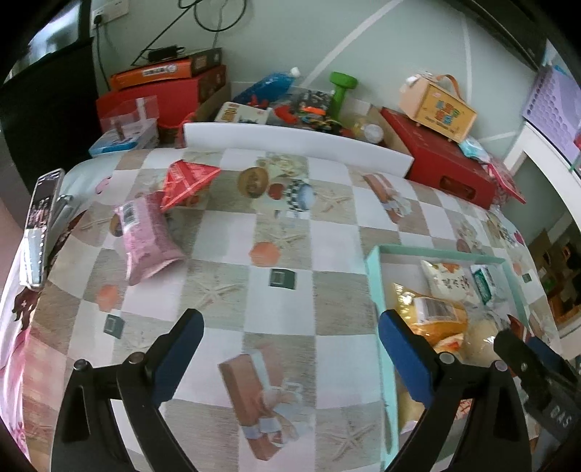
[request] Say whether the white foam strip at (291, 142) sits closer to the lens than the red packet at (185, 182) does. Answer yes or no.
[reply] no
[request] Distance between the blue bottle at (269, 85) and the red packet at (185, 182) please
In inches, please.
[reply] ~15.8 inches
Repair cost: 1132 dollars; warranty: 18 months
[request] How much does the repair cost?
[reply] 1132 dollars
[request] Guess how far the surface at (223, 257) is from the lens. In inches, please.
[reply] ~8.4 inches
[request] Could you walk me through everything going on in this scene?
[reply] A table with a patchwork-style cover patterned with squares and starfish holds a pink packet and a red one on the left, and a teal-rimmed tray full of packaged items on the right. Along the back are boxes and a container of assorted objects, including a blue bottle and something green. Black gripper fingers reach in from the bottom of the view.
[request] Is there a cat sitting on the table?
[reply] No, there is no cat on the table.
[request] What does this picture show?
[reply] It shows black gripper fingers over a patterned tabletop with a few packets, a tray of packaged goods and a cluttered row of boxes at the back.
